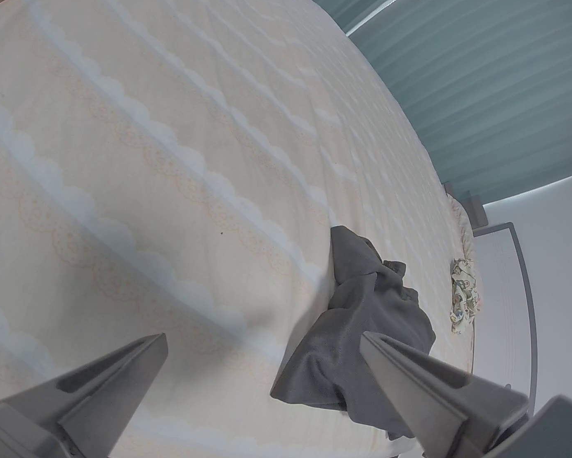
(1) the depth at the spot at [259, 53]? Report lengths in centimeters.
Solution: Somewhere near 24.4 cm.
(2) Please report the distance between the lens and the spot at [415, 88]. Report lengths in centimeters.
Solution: 120.5 cm from the camera.
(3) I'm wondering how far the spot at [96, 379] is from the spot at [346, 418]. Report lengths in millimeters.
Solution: 243 mm or so.
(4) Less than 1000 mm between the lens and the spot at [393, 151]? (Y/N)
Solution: Y.
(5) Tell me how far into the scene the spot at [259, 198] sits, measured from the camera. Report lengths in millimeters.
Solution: Depth: 175 mm.
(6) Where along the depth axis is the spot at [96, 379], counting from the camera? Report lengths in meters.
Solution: About 0.040 m from the camera.
